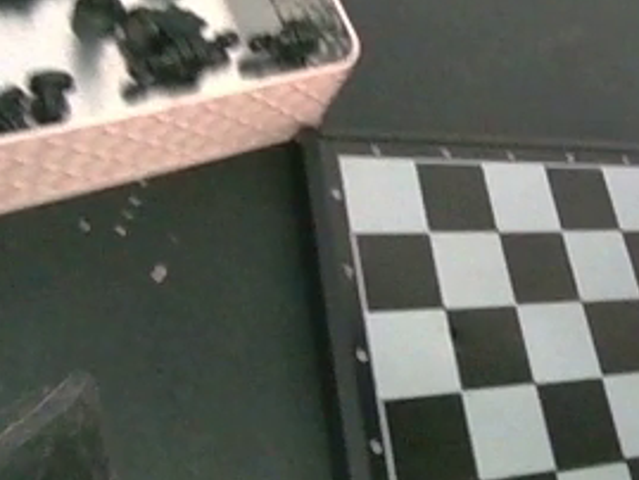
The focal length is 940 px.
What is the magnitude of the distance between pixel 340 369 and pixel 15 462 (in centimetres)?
25.3

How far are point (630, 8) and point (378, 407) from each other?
288mm

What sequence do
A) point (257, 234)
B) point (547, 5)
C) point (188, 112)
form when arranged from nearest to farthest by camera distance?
point (188, 112), point (257, 234), point (547, 5)

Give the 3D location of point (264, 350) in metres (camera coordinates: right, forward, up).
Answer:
(-0.018, 0.343, -0.038)

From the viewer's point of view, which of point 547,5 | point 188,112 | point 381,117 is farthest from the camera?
point 547,5

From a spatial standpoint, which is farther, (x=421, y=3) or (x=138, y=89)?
(x=421, y=3)

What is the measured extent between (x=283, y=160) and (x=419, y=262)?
6.8 cm

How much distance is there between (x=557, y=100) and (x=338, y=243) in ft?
0.507

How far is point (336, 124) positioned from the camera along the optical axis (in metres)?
0.394

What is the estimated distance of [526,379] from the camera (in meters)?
0.353

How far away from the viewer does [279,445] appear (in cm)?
33.0

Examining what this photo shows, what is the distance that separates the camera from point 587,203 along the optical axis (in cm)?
39.9

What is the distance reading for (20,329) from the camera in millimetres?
321

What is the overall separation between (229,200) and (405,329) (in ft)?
0.269

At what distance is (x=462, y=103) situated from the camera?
421 mm

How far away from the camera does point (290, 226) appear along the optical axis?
1.201ft

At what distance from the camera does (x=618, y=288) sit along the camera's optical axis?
0.385 meters

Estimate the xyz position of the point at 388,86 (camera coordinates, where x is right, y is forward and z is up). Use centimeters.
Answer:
(3.1, 41.2, 6.8)

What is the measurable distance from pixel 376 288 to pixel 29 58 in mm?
155

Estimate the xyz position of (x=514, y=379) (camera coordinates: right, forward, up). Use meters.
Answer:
(0.073, 0.351, -0.052)

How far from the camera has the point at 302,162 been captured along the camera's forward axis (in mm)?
369

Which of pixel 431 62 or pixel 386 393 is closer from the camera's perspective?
pixel 386 393
